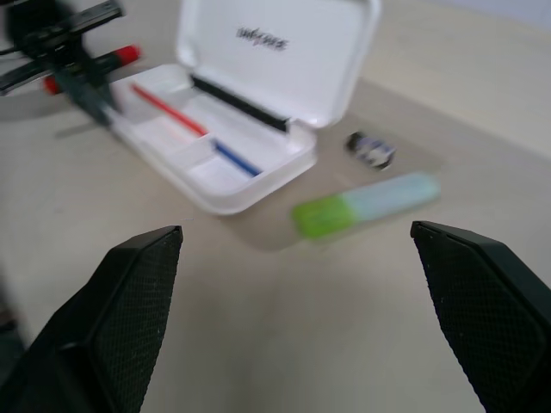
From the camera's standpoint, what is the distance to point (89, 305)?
0.060 metres

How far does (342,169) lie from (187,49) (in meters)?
0.196

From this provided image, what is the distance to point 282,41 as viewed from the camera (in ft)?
0.905

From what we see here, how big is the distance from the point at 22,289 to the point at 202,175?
14.4cm

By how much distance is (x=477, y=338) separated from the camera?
0.231ft

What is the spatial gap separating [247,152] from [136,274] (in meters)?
0.231

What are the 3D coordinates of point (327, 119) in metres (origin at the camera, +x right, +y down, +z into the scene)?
(0.044, -0.068, 0.262)

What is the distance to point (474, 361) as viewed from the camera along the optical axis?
71 mm

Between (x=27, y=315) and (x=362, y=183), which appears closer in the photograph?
(x=27, y=315)

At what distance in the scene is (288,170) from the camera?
26.7cm

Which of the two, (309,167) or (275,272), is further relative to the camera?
(309,167)

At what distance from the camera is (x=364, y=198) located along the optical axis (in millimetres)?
251

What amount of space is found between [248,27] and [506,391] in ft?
1.003

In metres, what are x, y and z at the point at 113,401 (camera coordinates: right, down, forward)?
(-0.028, 0.034, 0.059)

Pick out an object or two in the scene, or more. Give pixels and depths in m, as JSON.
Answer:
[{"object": "red marker", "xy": [90, 67], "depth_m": 0.318}]

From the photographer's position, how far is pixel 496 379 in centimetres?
6.4

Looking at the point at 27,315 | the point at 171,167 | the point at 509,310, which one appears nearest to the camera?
the point at 509,310

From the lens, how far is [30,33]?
291 mm
